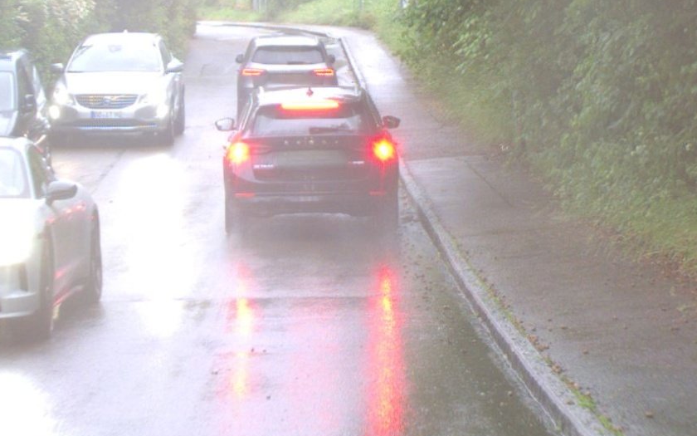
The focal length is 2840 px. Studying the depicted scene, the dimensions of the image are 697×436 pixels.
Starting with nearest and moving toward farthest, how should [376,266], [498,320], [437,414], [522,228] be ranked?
[437,414]
[498,320]
[376,266]
[522,228]

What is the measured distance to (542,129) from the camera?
121 feet

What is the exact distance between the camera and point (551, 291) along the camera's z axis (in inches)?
833

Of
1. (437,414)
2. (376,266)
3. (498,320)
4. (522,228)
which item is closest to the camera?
(437,414)

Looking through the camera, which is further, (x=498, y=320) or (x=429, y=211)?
(x=429, y=211)

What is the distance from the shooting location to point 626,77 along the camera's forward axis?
25.2m

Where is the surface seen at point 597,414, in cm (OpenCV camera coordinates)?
(122, 96, 1392)

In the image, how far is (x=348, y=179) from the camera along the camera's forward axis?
27.3 m

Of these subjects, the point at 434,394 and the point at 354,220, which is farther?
the point at 354,220

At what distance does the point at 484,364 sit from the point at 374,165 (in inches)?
384

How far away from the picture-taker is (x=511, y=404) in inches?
616

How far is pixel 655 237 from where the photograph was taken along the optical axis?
2512 cm

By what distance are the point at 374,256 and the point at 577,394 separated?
11190 mm

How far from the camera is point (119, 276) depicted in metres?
22.2

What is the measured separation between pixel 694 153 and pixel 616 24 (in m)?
2.37

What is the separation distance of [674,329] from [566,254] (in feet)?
20.9

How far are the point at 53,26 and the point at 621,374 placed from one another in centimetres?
3118

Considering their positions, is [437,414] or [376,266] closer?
[437,414]

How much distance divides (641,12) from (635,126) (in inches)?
42.9

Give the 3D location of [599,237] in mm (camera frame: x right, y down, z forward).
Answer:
(2258, 181, 25638)

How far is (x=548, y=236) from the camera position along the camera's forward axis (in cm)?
2644

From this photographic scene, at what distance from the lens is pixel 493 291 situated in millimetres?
22049

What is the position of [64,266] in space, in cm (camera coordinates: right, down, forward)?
(-192, 32, 1926)
